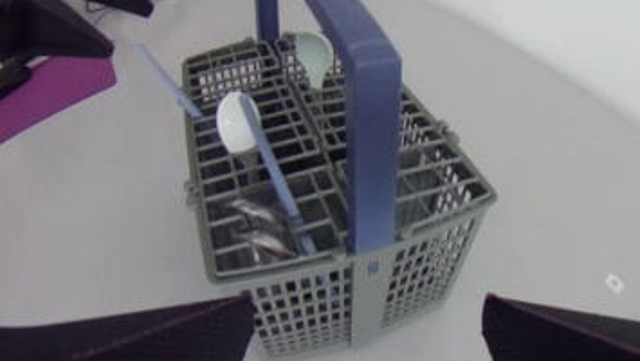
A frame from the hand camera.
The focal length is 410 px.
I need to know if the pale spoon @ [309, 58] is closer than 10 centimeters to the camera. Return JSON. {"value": false}
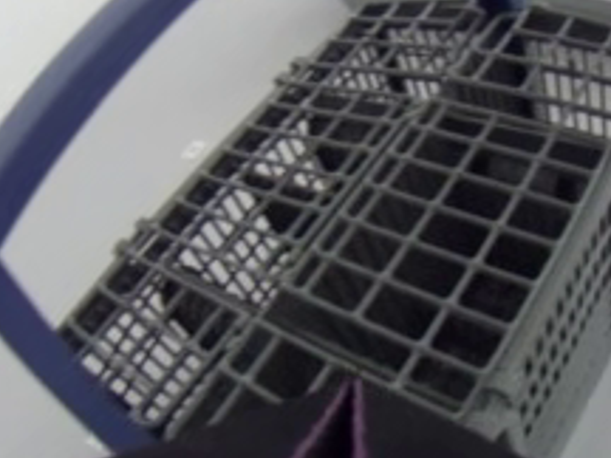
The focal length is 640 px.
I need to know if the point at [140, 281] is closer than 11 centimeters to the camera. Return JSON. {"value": false}
